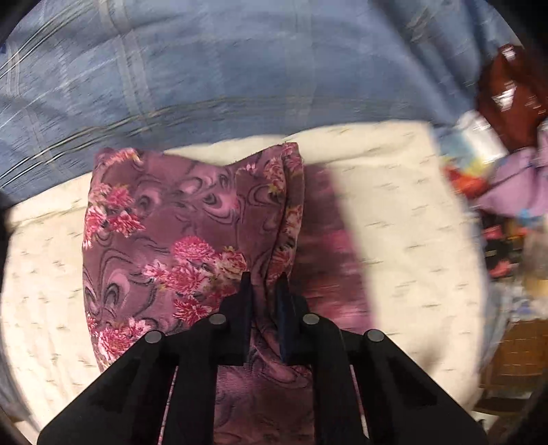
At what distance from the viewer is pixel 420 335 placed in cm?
15.7

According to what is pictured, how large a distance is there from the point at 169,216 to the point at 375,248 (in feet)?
0.624

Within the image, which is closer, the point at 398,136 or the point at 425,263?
the point at 425,263

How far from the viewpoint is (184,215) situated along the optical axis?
149 millimetres

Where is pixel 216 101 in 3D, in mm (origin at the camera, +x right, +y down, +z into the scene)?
(-46, -117, 171)

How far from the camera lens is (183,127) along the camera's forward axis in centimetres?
18.4

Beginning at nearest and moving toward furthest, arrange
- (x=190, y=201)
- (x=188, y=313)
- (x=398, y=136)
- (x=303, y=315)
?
(x=303, y=315), (x=188, y=313), (x=190, y=201), (x=398, y=136)

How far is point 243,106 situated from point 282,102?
39mm

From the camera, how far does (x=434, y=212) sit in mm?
210

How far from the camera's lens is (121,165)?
0.153m

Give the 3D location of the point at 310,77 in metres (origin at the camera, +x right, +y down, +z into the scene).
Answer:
(0.045, -0.145, 0.166)

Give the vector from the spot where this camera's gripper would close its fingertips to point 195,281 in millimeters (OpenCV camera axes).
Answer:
(-46, 3, 1)

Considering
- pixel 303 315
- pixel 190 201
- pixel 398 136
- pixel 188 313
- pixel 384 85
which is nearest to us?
pixel 303 315

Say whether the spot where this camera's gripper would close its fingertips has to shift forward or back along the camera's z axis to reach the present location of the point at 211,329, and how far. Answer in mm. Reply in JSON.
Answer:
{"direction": "back", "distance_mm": 65}

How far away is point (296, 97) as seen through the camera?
0.600 feet

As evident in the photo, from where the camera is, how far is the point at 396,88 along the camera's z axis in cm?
18.4

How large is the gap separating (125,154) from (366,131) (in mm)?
267

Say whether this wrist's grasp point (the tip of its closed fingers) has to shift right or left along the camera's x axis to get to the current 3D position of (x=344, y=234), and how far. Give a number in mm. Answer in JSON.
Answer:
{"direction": "right", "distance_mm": 77}

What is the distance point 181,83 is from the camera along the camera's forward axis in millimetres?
146

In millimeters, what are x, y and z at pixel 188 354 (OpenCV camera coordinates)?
(-24, 41, 54)

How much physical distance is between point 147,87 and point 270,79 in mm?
115

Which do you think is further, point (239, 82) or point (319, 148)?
point (319, 148)

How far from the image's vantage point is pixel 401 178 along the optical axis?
0.741 ft

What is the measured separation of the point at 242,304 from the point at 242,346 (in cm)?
2.3

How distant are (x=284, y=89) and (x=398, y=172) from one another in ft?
0.579

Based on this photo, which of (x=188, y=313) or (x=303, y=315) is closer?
(x=303, y=315)

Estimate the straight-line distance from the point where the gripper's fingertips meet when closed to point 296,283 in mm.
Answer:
50
